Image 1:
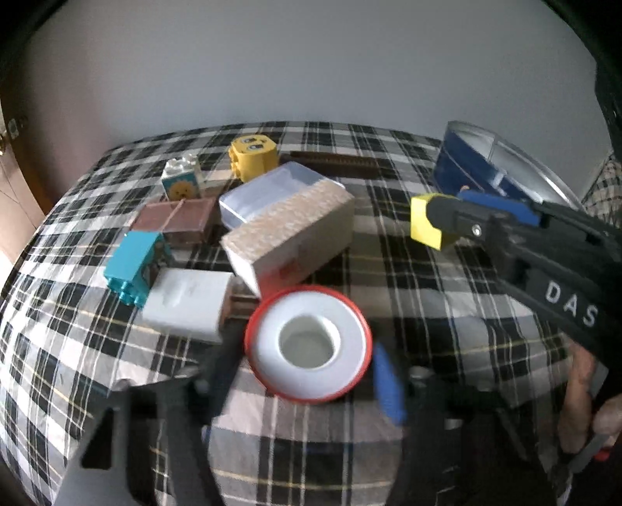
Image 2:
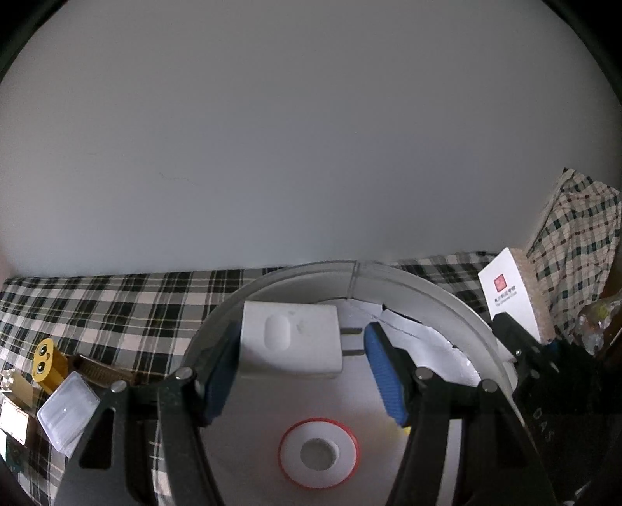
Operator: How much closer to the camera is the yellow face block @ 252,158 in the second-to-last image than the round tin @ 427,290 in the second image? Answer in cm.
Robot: 3 centimeters.
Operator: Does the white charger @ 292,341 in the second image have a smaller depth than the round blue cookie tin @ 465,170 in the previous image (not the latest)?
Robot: Yes.
